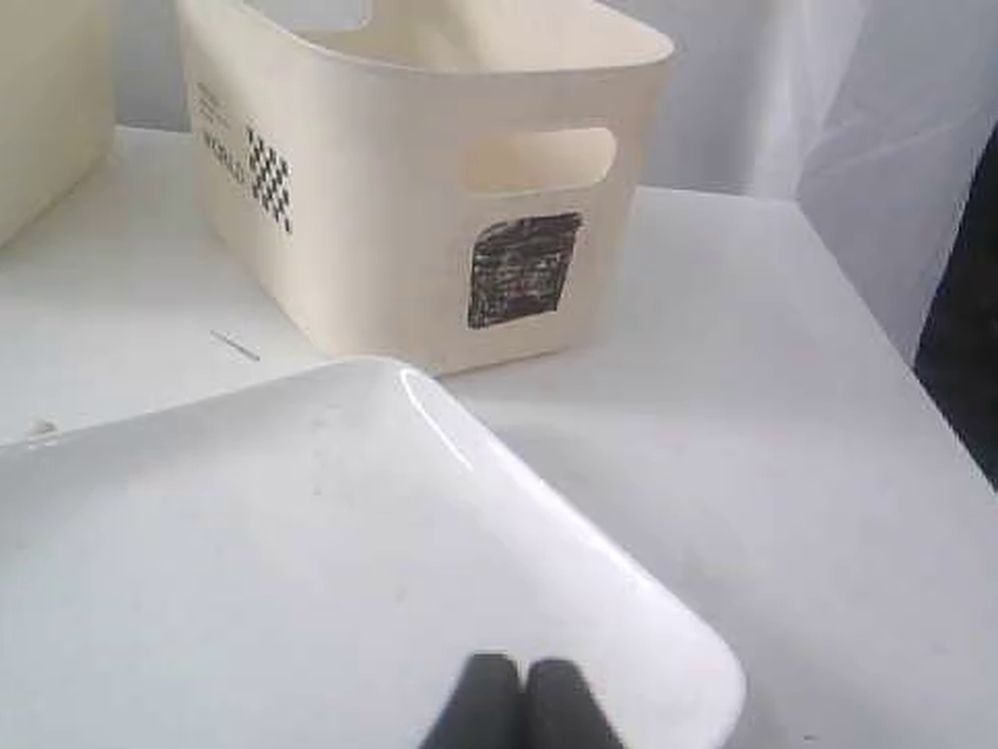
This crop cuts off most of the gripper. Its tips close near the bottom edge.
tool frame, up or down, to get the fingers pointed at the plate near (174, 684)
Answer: down
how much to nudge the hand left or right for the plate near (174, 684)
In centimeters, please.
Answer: left 10.9 cm
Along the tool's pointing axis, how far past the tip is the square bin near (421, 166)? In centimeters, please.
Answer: approximately 30.5 cm
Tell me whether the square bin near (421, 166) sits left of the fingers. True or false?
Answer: true
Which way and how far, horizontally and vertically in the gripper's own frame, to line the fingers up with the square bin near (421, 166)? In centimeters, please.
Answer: left 3.6 cm, up 4.0 cm
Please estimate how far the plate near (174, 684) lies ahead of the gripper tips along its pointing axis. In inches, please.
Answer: approximately 7.0 in
